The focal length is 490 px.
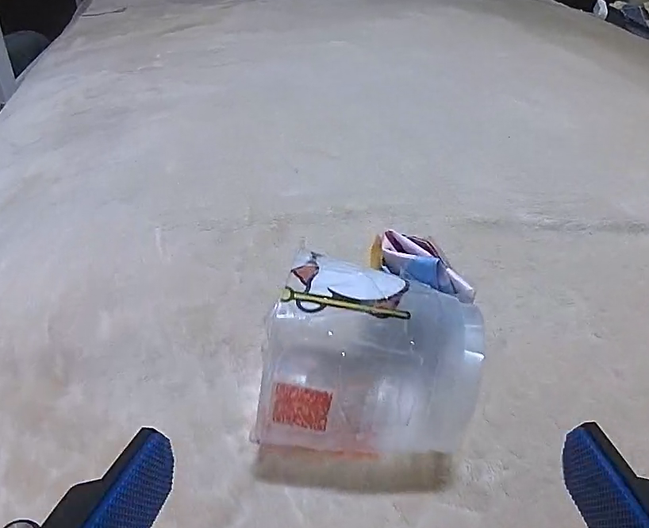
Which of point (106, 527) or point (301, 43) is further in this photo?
point (301, 43)

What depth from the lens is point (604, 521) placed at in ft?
0.256

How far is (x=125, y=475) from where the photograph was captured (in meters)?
0.089

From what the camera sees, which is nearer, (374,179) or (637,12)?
(374,179)

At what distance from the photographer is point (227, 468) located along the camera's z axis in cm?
18.1

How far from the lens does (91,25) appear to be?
36.15 inches

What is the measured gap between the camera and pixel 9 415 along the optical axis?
192 millimetres

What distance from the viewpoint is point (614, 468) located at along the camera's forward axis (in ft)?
0.264

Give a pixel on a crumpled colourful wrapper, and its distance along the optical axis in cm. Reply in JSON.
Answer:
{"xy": [420, 261], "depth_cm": 20.0}

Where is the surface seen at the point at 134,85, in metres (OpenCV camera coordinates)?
(-0.230, -0.215, 0.531)

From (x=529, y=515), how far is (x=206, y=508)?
0.414ft

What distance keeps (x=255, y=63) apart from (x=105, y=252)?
386 mm

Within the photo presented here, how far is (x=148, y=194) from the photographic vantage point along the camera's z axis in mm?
320

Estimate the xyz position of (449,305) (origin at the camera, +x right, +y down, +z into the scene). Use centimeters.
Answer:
(4.4, 1.4, 16.8)

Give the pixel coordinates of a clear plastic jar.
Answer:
(369, 376)

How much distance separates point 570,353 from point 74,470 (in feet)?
0.787

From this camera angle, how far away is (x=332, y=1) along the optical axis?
0.945m

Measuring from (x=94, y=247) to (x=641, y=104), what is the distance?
0.617 m

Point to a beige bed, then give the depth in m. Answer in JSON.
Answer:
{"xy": [528, 150], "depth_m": 0.379}

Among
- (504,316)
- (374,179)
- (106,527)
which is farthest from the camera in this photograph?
(374,179)
